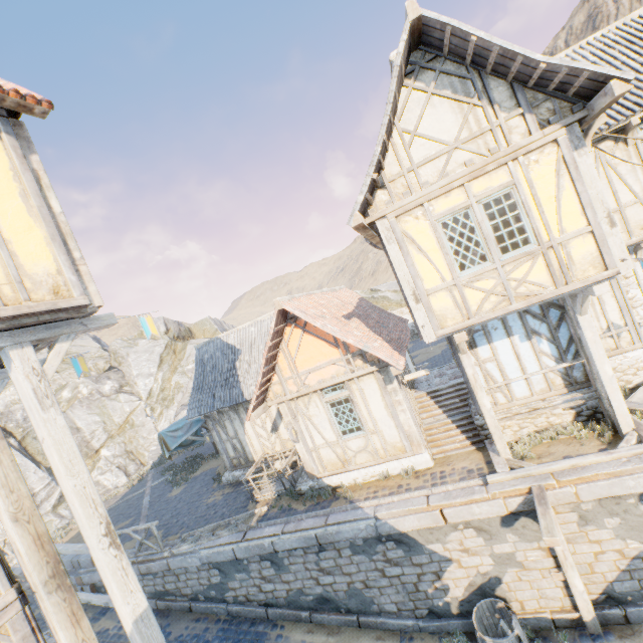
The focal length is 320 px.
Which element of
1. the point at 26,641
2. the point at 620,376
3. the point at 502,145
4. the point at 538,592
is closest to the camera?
the point at 26,641

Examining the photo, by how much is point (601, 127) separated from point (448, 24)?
212 inches

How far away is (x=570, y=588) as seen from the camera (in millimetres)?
7328

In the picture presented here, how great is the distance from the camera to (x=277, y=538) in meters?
9.26

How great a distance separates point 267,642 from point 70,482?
8743 mm

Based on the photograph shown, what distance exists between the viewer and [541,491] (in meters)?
6.97

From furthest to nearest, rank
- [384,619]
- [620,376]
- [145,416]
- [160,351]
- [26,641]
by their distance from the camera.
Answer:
[160,351] > [145,416] > [620,376] > [384,619] > [26,641]

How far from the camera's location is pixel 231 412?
1436 centimetres

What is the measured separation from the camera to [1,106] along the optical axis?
444 cm

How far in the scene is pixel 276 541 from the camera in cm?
926

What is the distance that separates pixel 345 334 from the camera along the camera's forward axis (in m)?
9.10

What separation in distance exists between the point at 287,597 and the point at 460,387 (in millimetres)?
8440

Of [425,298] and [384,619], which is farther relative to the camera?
[384,619]

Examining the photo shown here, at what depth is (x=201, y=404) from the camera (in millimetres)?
14539

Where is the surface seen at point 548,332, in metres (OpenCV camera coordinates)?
(6.05, 0.28, 8.59)

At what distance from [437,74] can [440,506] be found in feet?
31.7

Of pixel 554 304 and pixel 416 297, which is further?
pixel 554 304

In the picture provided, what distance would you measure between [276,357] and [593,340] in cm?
832

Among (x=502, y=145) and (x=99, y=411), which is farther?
(x=99, y=411)

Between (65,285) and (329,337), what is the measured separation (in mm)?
6674

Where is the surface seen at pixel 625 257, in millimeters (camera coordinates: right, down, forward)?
(5842, -1226, 6180)

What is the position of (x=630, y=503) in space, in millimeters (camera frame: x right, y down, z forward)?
(6483, 3826, 6746)

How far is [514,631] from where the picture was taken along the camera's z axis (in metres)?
6.74
